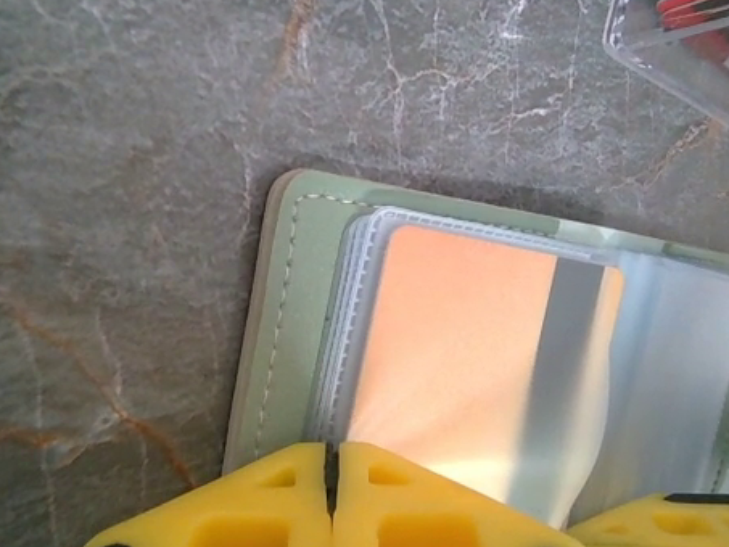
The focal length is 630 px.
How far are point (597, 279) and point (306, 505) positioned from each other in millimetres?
84

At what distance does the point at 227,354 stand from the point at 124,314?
0.053 feet

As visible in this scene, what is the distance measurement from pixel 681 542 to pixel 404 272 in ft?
0.260

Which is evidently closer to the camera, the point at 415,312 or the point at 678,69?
the point at 415,312

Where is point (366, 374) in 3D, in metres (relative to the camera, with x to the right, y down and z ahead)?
(0.000, 0.015, 0.097)

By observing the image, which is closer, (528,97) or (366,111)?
(366,111)

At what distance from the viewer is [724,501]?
0.147 meters

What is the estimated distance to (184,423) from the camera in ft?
0.279

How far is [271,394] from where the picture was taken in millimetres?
89

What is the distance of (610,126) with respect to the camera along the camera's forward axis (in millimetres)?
131

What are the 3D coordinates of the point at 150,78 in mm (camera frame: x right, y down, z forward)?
(-25, -23, 72)

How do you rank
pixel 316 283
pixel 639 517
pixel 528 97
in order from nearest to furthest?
pixel 316 283
pixel 528 97
pixel 639 517

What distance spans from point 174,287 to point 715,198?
14.4 cm

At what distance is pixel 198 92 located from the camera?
76mm

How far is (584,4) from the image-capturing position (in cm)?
11.8

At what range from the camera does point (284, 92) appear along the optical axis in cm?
8.3

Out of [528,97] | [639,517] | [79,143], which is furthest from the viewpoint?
[639,517]

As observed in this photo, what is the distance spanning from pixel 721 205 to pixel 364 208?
0.393 feet

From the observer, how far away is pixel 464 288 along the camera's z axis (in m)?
0.107

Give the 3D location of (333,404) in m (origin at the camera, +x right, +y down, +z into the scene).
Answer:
(-0.005, 0.020, 0.095)

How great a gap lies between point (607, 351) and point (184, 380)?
95 mm

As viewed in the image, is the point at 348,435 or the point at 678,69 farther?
the point at 678,69

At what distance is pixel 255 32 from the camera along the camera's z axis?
0.079m
